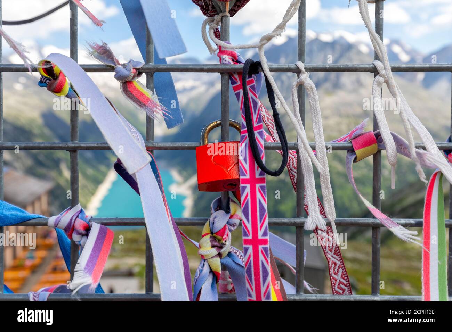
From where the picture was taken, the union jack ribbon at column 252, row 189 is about 0.337 meters away.
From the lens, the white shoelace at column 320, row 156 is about 0.341 meters away.
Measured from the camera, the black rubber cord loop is 0.331 meters away.
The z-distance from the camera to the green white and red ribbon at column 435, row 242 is 0.343 meters.
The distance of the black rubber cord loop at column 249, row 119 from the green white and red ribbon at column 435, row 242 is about 0.160 meters.
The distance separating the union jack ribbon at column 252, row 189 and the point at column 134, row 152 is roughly 0.086 meters.
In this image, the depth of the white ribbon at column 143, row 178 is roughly 0.326 meters.
